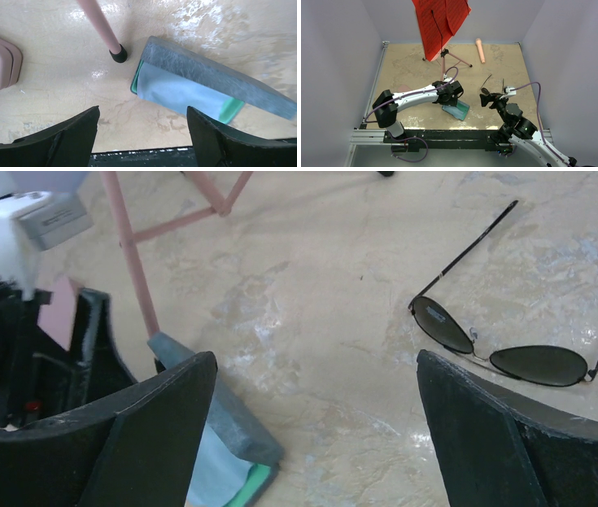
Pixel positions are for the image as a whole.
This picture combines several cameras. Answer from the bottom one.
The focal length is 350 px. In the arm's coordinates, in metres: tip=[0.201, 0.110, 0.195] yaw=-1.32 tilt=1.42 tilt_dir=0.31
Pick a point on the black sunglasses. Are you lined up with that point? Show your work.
Black sunglasses: pixel (502, 352)
Going straight down, the gripper lands at: (393, 464)
Error right in the picture ≈ 0.103 m
Error up in the picture ≈ 0.077 m
Picture right, in the arm's axes = (cos(yaw), sin(yaw)) = (cos(-1.32), sin(-1.32)) = (0.248, -0.969)
Picture up, in the arm's axes = (-sin(yaw), cos(yaw)) = (0.969, 0.248)
Move = error right × picture right + error up × picture up = 0.103 × (0.248, -0.969) + 0.077 × (0.969, 0.248) = (0.100, -0.081) m
Goal = tip + move = (0.201, 0.110) + (0.100, -0.081) = (0.301, 0.029) m
Length of the move = √(0.100² + (-0.081)²) = 0.129 m
Lined up (within 0.02 m)? 0.129 ≥ 0.02, so no
